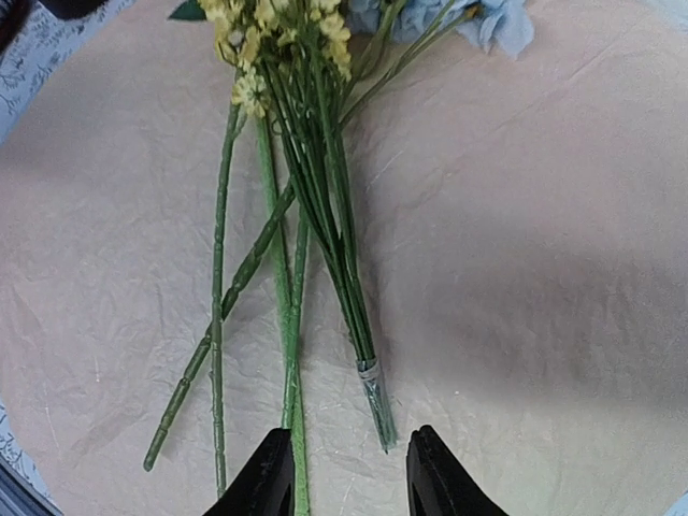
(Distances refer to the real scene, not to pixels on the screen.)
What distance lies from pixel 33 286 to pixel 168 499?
17.6 cm

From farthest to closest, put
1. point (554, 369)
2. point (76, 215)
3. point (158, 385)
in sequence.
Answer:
point (76, 215)
point (158, 385)
point (554, 369)

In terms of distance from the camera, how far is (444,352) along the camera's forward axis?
0.539 feet

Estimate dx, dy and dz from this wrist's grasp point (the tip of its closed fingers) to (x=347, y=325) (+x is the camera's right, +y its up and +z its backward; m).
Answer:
(0.000, 0.022, -0.066)

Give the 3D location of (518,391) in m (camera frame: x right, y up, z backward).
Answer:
(0.085, -0.067, -0.157)

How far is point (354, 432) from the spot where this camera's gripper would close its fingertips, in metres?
0.079

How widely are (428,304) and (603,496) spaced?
0.160m

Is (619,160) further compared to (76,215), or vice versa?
(76,215)

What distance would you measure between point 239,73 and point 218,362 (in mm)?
144

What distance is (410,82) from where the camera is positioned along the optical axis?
17.9 centimetres

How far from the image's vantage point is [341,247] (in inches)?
6.31

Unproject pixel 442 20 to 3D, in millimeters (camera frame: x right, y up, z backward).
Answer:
(53, 128, -167)

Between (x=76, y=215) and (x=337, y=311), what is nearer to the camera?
(x=337, y=311)

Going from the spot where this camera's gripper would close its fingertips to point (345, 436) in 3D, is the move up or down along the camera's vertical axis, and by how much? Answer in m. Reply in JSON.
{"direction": "down", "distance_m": 0.036}

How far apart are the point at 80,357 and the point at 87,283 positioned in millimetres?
49

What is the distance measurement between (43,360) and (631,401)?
0.374 meters

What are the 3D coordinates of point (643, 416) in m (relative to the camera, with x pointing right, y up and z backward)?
(0.168, -0.090, -0.144)

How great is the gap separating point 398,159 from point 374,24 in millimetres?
82

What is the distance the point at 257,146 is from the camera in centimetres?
18.9

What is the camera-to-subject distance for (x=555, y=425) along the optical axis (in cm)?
15.2

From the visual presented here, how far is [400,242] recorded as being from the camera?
17.1 centimetres

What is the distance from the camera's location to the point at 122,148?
0.663 feet

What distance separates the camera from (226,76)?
0.651 feet

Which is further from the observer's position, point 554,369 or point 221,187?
point 221,187

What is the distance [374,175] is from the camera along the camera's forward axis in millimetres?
176

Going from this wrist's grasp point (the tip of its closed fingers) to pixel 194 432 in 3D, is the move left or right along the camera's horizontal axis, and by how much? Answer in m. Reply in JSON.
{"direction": "left", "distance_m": 0.084}

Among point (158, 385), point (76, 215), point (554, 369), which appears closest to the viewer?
point (554, 369)
